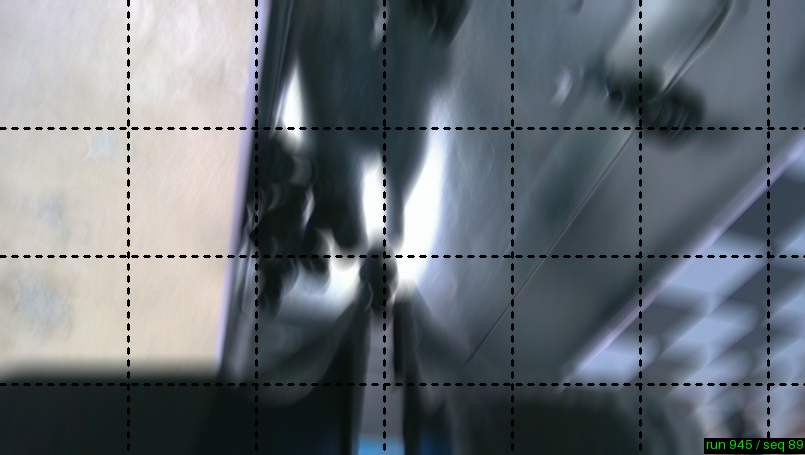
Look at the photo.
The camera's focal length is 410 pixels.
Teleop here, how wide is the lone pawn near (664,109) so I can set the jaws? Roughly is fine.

approx. 14 mm

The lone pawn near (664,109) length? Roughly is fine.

approx. 25 mm

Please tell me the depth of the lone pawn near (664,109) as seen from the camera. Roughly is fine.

approx. 118 mm

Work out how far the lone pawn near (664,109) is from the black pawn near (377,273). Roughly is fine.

approx. 108 mm

